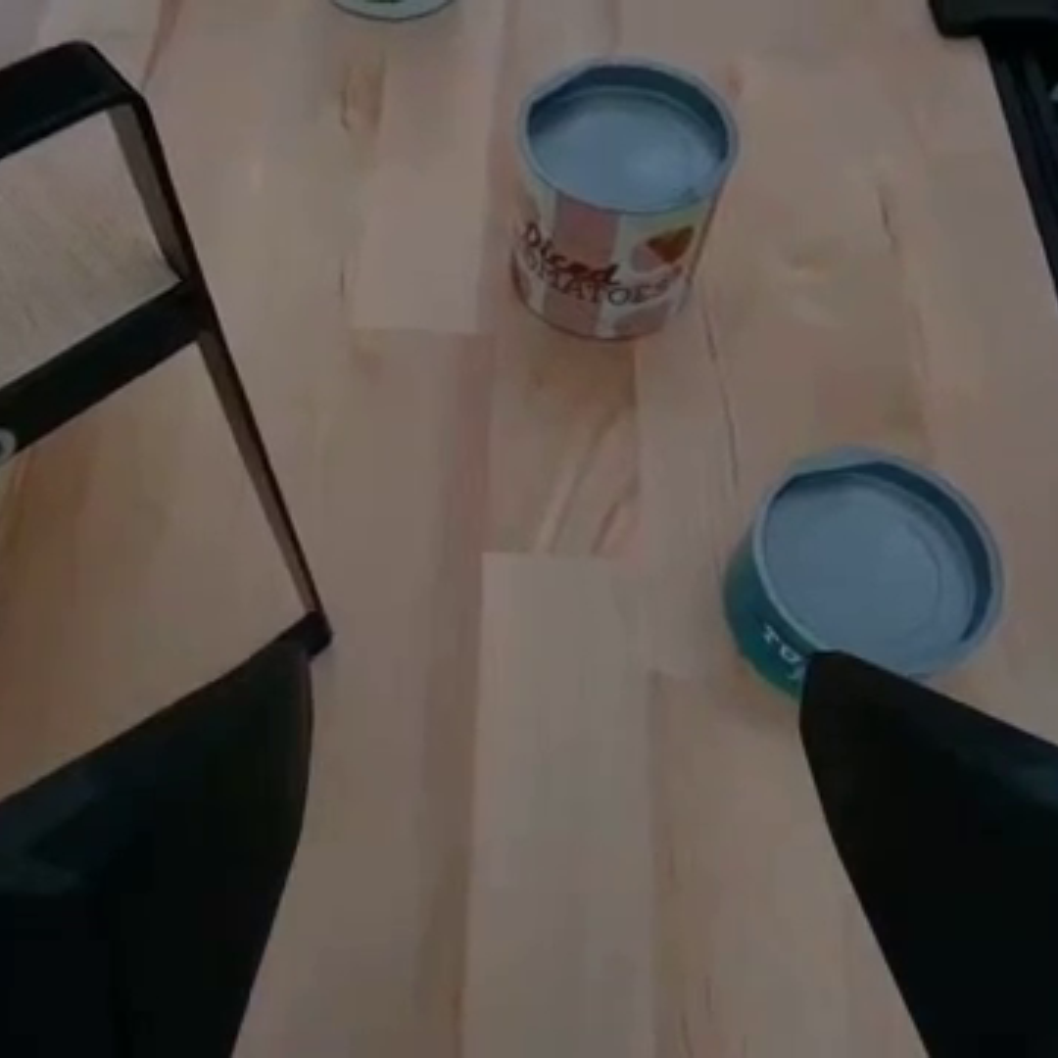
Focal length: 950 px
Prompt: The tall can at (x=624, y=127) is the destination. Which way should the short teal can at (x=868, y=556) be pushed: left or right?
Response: Left.

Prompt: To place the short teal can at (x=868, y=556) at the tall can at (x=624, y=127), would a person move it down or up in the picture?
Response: Up.

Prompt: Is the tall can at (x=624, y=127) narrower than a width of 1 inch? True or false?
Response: False.

